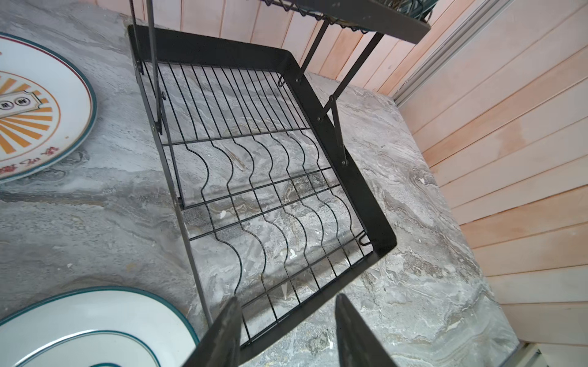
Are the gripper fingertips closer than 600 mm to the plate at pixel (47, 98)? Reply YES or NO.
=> YES
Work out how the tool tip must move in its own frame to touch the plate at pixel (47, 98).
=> 299 mm to the left, then 68 mm up, then 222 mm forward
